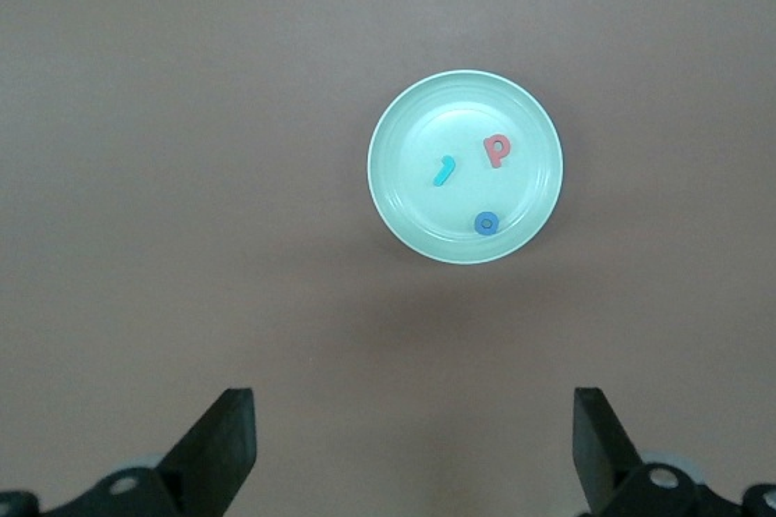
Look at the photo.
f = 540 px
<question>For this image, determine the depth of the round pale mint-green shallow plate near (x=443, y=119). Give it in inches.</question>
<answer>Approximately 22.0 in.</answer>
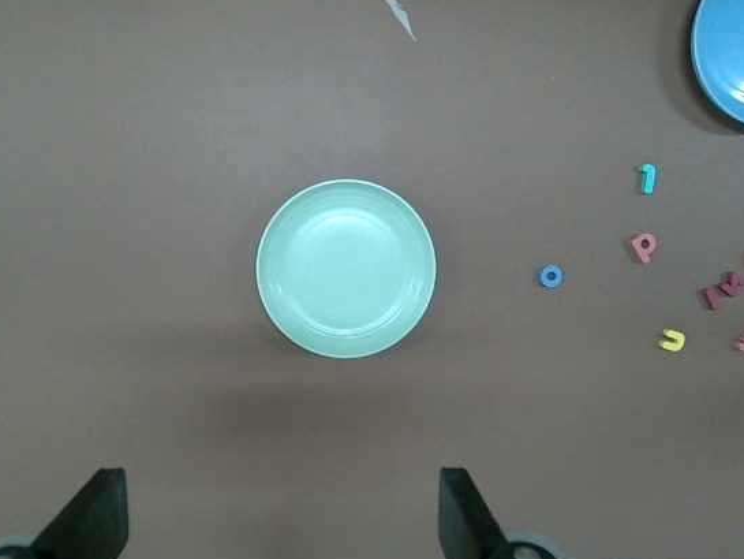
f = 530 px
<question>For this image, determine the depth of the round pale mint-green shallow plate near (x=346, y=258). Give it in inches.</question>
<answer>Approximately 23.7 in.</answer>
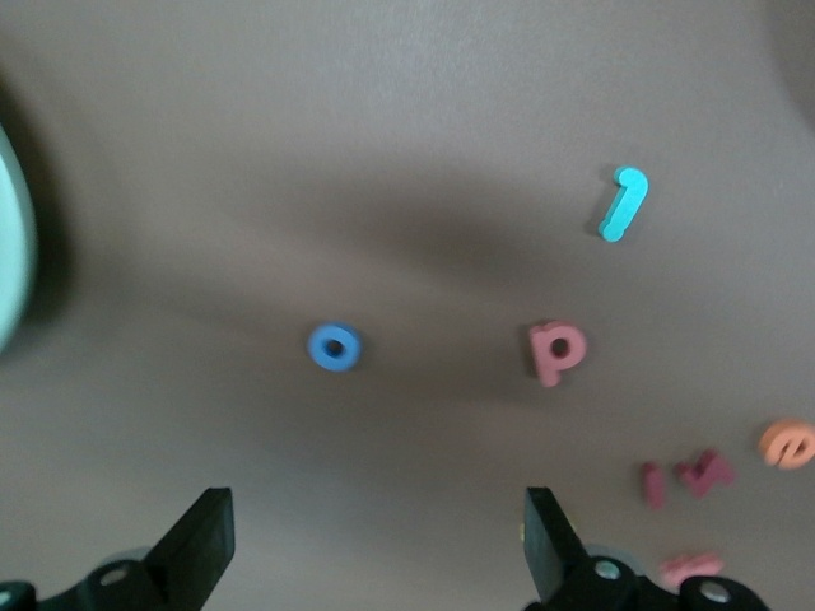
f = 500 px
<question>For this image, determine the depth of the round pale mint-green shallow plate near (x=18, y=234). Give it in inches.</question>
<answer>Approximately 8.4 in.</answer>
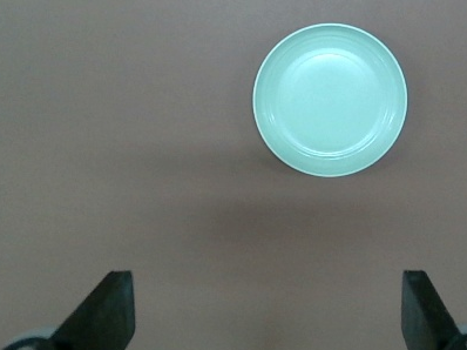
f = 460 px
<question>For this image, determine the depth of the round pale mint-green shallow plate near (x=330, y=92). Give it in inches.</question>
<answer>Approximately 23.7 in.</answer>
